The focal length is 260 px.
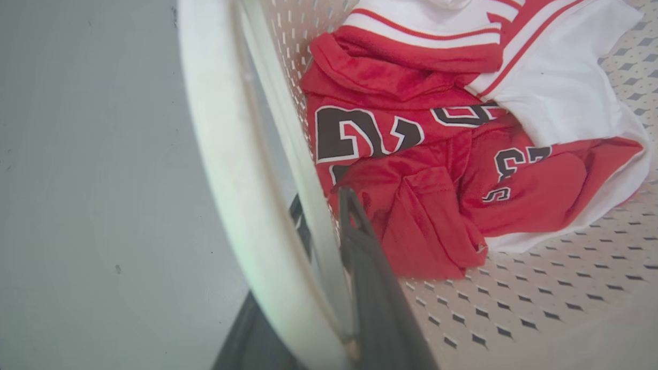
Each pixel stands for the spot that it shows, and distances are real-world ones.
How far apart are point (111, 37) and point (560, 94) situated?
0.620m

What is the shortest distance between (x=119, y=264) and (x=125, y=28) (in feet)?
1.283

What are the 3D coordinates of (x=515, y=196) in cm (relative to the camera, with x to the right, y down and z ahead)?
(14.6, 0.9, 20.1)

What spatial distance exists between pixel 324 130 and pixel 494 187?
0.458 ft

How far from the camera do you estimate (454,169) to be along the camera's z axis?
20.8 centimetres

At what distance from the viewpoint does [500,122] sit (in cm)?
20.5

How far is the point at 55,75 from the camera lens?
1.399 ft

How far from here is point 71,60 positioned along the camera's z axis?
426 mm

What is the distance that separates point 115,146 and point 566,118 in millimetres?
579

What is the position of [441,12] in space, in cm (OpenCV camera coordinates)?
(7.8, -12.0, 17.6)

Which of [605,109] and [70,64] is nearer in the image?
[605,109]

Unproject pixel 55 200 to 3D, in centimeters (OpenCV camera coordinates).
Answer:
(-45.8, 2.6, 42.4)

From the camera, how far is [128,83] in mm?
423

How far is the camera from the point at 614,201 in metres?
0.197

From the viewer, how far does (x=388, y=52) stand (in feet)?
0.588

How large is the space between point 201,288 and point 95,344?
212 mm

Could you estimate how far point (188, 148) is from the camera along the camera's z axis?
414 mm

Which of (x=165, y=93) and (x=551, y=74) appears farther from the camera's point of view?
(x=165, y=93)

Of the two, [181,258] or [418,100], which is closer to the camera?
[418,100]

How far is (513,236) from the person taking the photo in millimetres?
202

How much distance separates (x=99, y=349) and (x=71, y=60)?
490mm
